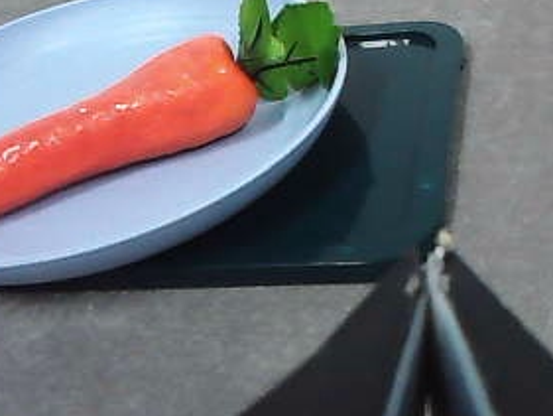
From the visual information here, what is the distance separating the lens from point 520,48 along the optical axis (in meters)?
0.39

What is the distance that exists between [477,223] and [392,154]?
0.163 feet

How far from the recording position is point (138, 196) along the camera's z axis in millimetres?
350

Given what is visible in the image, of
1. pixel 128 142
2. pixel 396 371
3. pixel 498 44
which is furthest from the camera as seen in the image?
pixel 498 44

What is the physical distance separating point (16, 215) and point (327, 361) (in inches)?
11.00

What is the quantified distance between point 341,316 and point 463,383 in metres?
0.20

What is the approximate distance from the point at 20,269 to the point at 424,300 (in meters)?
0.22

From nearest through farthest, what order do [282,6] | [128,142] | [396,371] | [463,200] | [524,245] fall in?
1. [396,371]
2. [524,245]
3. [463,200]
4. [128,142]
5. [282,6]

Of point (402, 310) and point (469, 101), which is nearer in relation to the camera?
point (402, 310)

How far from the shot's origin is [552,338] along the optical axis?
0.869ft

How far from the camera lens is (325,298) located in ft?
0.99

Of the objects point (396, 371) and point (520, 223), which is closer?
point (396, 371)

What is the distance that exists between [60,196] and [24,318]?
0.05 metres

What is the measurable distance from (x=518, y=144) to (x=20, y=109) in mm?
219

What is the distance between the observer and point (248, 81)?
0.35m

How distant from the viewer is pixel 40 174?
1.133 feet

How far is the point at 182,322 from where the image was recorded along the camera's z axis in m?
0.31

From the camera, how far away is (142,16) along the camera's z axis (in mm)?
437

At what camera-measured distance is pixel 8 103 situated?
418mm

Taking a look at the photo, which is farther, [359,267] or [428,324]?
[359,267]

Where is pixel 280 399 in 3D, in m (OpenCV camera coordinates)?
(0.001, 0.018, 0.090)

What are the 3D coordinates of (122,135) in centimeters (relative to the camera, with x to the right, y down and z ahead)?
(-5.7, -2.8, 34.5)

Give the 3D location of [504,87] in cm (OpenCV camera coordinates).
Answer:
(9.7, -5.1, 36.9)
